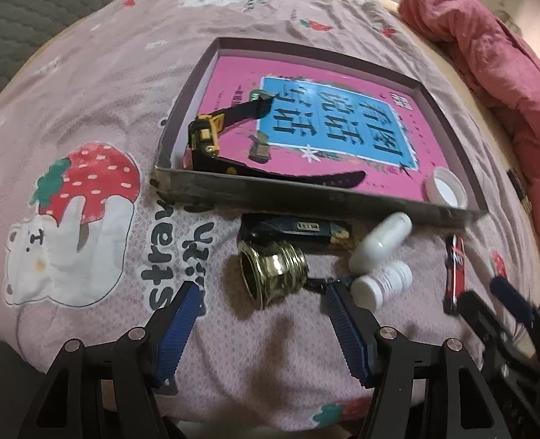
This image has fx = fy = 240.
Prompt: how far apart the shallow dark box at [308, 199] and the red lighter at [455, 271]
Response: Around 16.4 centimetres.

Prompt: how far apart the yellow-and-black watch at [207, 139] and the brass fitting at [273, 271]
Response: Around 8.8 centimetres.

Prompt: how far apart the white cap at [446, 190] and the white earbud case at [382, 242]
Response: Around 12.1 centimetres.

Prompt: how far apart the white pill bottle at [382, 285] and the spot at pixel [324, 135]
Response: Around 14.2 centimetres.

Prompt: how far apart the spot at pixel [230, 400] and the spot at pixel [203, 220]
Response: Around 12.6 centimetres.

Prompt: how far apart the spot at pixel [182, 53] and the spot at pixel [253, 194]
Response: Around 25.1 centimetres.

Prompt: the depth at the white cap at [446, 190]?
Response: Around 19.4 centimetres.

